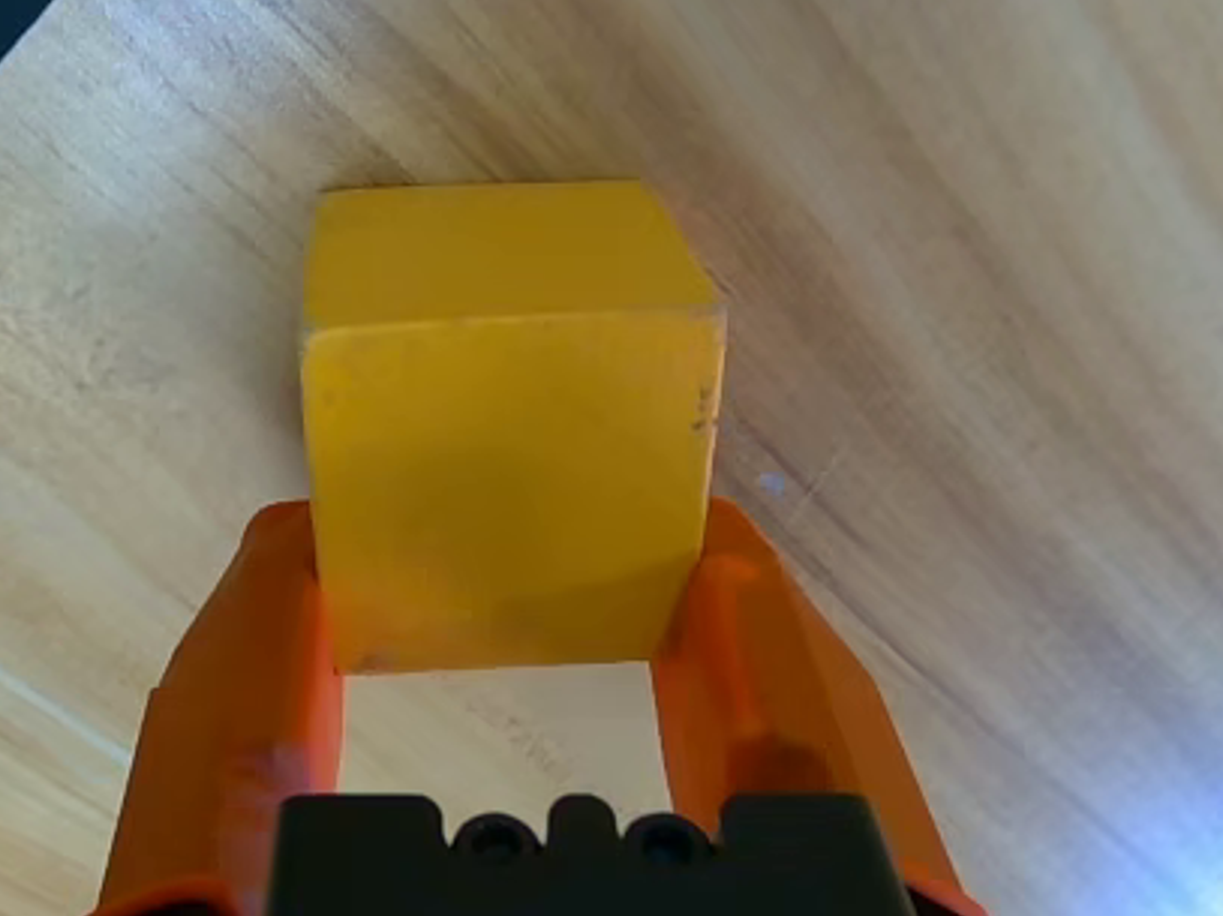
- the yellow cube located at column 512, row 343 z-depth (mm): 108
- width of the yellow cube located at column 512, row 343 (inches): 1.5
